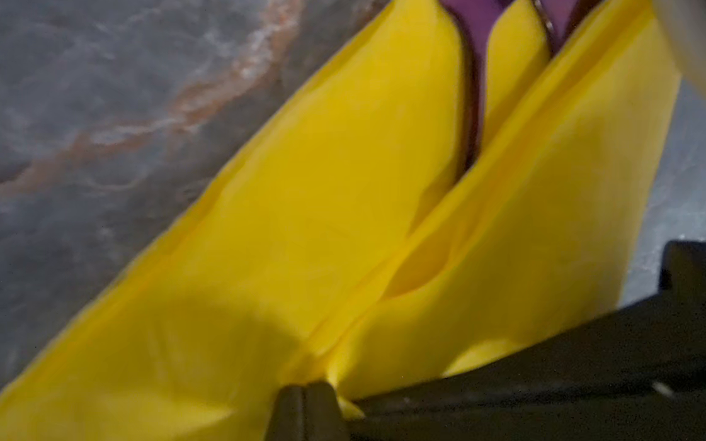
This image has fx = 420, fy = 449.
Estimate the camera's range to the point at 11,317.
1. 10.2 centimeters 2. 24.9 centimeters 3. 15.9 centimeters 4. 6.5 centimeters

4

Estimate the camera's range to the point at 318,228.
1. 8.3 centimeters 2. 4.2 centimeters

1

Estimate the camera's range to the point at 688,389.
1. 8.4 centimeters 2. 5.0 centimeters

1

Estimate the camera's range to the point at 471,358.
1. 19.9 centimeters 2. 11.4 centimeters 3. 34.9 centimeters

2

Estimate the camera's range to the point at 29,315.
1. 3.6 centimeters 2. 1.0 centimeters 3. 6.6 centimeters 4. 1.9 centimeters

3

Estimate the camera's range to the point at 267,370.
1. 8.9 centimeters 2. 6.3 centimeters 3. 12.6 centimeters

1

